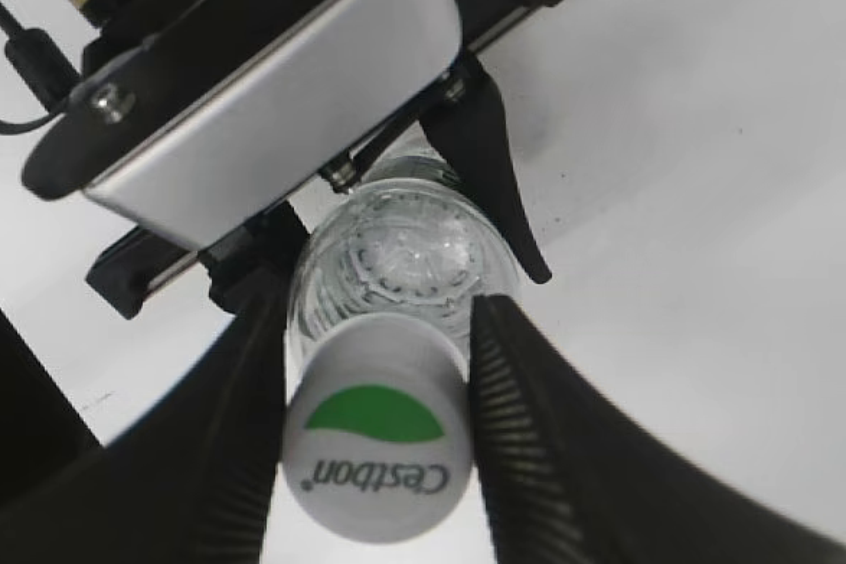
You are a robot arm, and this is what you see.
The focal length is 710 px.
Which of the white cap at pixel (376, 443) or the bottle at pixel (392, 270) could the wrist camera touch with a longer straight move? the bottle
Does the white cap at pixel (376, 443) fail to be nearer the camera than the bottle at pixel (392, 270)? no
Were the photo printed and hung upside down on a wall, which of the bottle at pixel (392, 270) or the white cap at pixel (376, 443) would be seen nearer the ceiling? the white cap
